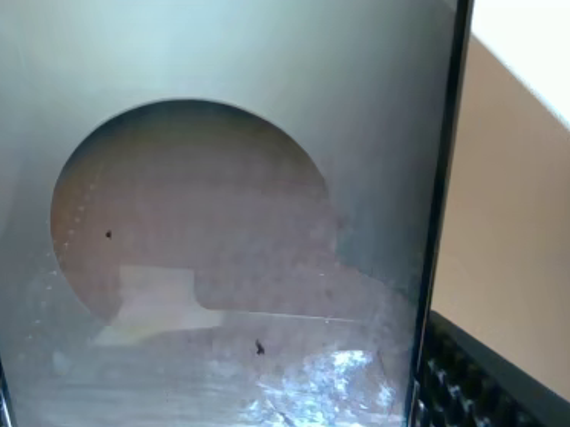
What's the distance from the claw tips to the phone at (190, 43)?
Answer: Approximately 0.057 m.
